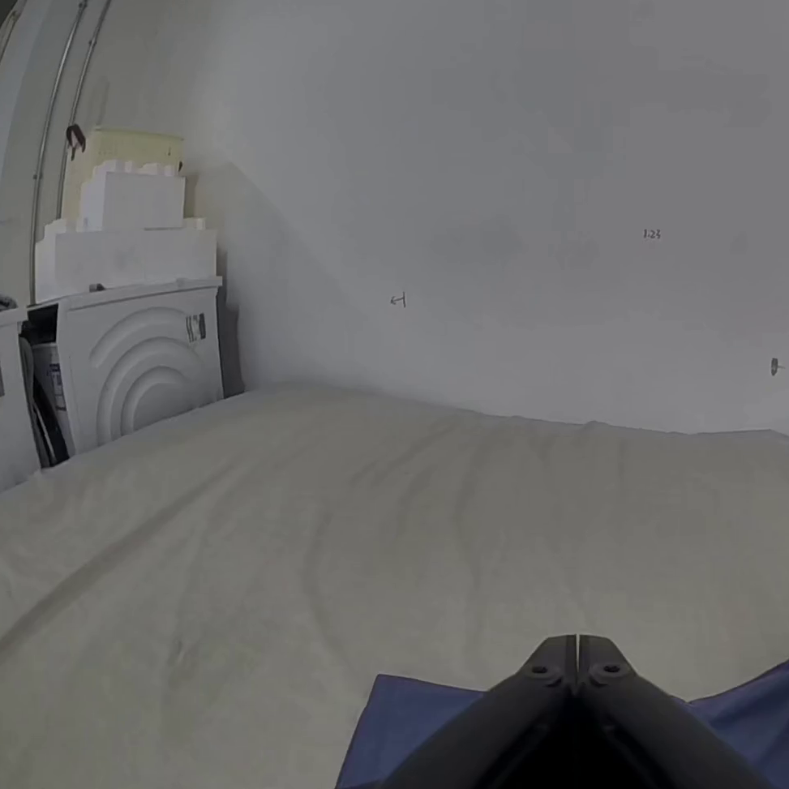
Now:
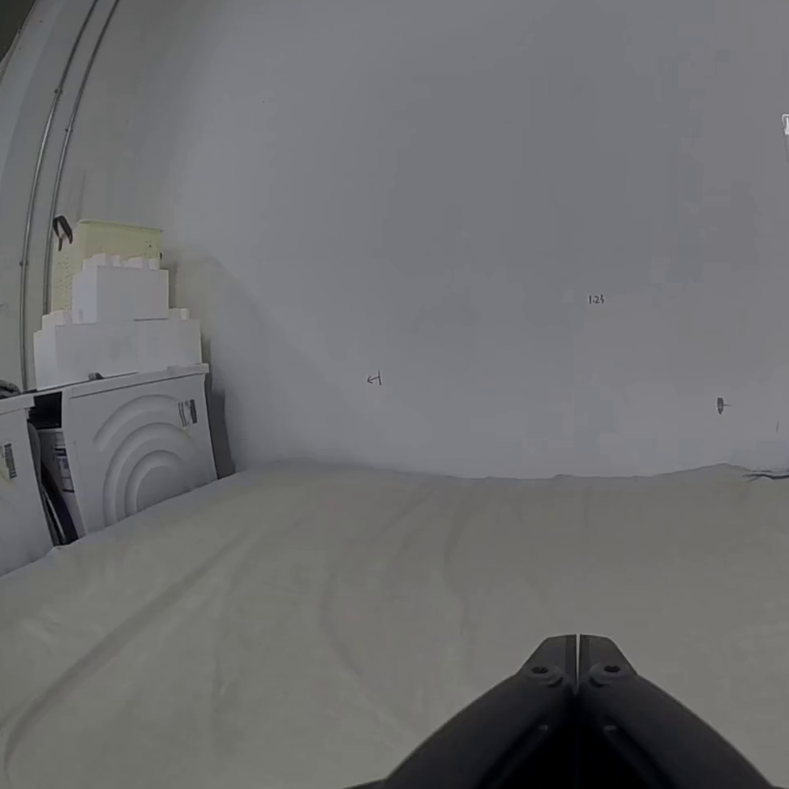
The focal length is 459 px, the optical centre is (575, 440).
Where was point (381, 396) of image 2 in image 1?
[404, 319]
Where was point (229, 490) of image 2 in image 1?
[229, 413]
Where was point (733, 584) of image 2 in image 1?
[787, 576]
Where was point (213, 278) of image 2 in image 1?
[235, 188]
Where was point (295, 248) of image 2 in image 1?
[324, 157]
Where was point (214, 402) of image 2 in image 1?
[226, 317]
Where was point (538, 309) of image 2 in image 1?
[585, 238]
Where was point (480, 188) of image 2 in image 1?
[532, 103]
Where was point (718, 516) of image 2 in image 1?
[766, 489]
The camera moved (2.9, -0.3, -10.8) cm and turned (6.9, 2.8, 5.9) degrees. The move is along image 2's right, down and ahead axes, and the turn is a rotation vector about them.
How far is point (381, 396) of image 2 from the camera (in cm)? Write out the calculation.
In image 1: (404, 319)
Lens distortion: too large to triangulate
Estimated depth ≈ 125.6 cm
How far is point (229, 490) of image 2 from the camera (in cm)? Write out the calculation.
In image 1: (229, 413)
Lens distortion: too large to triangulate
Estimated depth ≈ 96.2 cm
